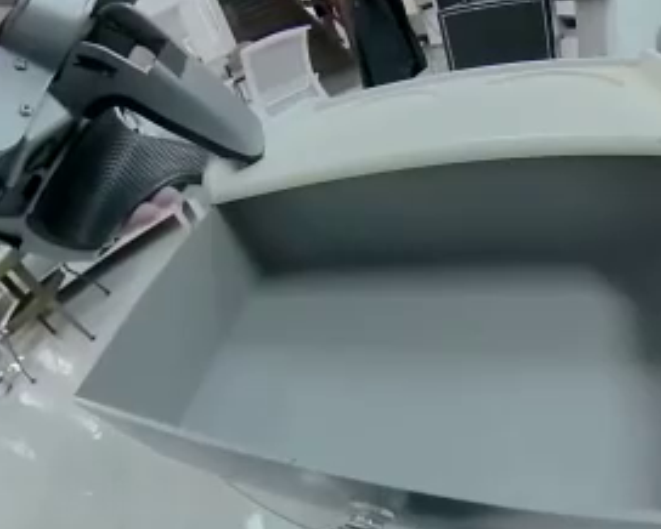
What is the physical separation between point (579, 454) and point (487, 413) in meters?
0.035

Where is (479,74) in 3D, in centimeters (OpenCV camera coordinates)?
(9.2, -12.7, 22.3)

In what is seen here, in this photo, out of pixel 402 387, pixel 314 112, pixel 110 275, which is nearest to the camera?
pixel 402 387

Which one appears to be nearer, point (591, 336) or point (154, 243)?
point (591, 336)

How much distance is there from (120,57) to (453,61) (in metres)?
0.247

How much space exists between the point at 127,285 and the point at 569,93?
266.6 cm

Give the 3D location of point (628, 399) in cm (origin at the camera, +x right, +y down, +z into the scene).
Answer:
(10.4, 4.2, 9.7)

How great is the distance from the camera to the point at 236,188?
0.634ft

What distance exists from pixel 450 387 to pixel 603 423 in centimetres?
5.6

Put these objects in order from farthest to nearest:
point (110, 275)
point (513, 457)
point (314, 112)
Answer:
point (110, 275), point (314, 112), point (513, 457)

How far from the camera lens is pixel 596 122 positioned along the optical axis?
0.414ft

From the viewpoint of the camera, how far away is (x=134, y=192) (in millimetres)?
196

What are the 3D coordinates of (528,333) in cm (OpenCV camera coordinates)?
(7.5, 2.4, 12.5)

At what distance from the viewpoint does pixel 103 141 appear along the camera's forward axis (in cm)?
18.9

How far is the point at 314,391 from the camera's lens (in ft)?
0.456

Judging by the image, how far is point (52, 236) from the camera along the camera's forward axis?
0.167 m

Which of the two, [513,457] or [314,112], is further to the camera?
[314,112]

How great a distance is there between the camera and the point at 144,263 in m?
2.514

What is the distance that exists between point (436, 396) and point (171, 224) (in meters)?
3.031

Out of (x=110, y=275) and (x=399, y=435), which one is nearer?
(x=399, y=435)

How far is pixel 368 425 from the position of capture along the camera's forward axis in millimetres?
123

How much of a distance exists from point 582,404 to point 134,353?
0.584ft

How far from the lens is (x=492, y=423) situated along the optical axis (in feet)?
0.358
